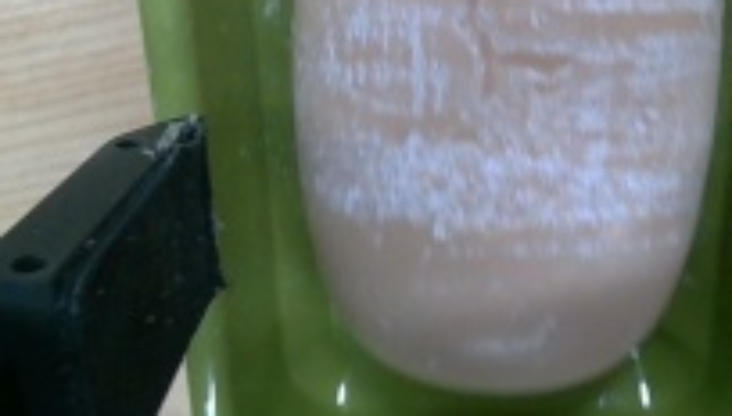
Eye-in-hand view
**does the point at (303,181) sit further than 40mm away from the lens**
yes

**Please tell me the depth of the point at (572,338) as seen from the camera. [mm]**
In this image, the depth of the point at (572,338) is roughly 104mm.

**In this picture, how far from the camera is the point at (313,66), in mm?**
The estimated depth of the point at (313,66) from the camera is 87mm.

